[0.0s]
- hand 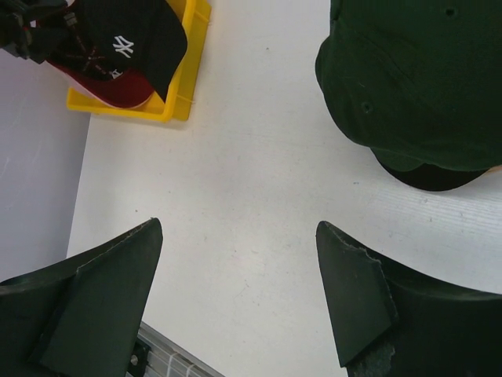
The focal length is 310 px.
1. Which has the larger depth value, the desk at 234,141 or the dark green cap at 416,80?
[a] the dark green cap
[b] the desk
[b]
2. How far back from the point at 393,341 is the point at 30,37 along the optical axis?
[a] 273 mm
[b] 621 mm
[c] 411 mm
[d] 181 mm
[c]
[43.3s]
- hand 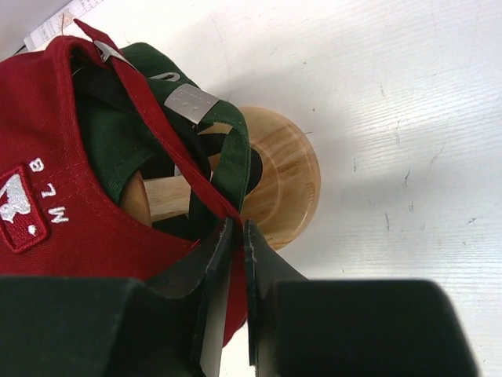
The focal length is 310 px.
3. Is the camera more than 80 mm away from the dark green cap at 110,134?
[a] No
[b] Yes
[b]
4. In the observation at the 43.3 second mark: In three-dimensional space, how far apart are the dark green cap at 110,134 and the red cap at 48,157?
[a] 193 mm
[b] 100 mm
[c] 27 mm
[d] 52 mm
[c]
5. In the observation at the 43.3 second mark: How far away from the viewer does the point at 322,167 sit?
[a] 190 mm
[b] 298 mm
[b]
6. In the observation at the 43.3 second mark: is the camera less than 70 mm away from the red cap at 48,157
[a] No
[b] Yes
[a]
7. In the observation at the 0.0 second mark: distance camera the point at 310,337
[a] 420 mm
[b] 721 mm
[a]
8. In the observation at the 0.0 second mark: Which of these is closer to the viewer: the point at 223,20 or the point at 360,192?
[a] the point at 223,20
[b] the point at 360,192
[b]
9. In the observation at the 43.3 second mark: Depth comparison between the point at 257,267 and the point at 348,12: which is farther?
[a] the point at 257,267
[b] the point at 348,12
[b]
